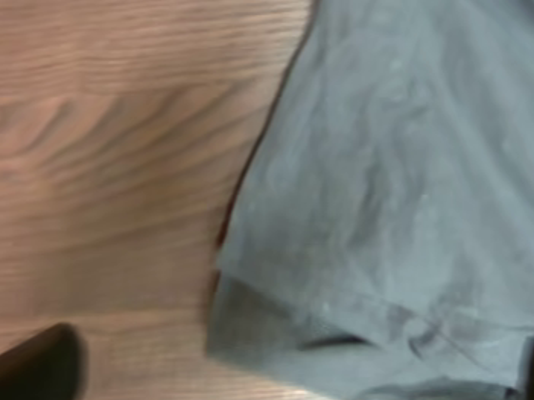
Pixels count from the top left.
Query: How far forward, along the gripper's axis, is the cloth at column 514, row 184 from the tips of the jaws (m)? Just the number.
Result: 0.186
Query: Left or right of the gripper: the cloth at column 514, row 184?
Result: right
